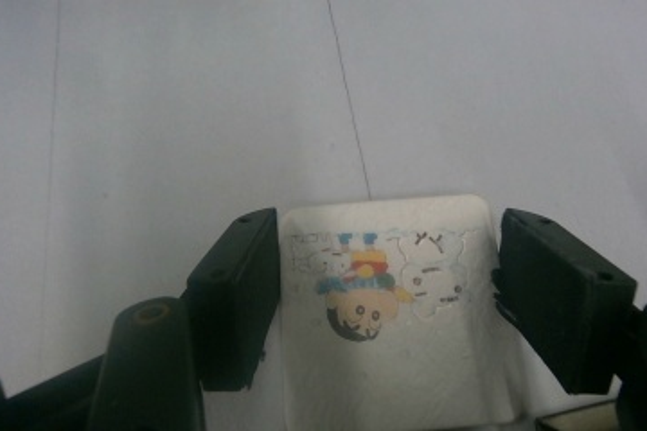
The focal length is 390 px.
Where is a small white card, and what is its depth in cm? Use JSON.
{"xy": [399, 342], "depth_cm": 8.3}
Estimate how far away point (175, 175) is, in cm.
11.6
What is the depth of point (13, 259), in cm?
10.7
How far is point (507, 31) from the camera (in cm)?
13.7
